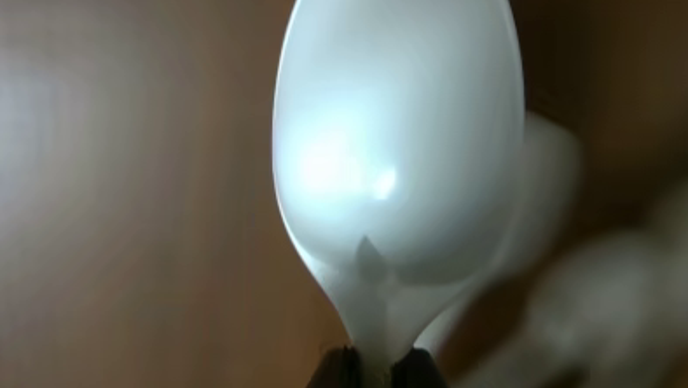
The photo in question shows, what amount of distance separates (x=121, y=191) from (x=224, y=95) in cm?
4.7

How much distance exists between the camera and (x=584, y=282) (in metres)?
0.237

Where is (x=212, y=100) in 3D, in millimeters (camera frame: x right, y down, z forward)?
(-44, -31, 192)

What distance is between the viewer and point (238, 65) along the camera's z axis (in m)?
0.191

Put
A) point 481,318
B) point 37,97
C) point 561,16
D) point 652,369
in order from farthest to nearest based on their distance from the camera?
1. point 652,369
2. point 481,318
3. point 561,16
4. point 37,97

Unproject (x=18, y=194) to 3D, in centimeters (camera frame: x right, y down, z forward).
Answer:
(-10.5, 0.0, 18.7)

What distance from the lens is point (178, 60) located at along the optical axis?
18.7 centimetres

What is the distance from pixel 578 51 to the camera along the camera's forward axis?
0.214m

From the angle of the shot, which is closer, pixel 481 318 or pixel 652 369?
pixel 481 318

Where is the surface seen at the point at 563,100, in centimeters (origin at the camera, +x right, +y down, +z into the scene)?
(8.6, -3.7, 21.7)

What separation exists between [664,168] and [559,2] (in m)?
0.086

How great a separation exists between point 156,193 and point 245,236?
3.4 cm

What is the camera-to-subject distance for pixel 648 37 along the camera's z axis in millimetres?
219

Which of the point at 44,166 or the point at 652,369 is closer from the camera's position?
the point at 44,166

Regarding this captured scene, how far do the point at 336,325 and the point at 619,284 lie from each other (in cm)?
12.5

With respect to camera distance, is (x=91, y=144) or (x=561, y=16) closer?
(x=91, y=144)

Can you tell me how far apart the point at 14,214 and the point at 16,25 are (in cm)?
6.0

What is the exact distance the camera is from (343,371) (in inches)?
3.29

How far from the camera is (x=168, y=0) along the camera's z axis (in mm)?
182

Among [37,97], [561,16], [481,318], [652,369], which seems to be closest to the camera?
[37,97]

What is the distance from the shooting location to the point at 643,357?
25.3cm

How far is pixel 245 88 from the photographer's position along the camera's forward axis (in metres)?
0.193
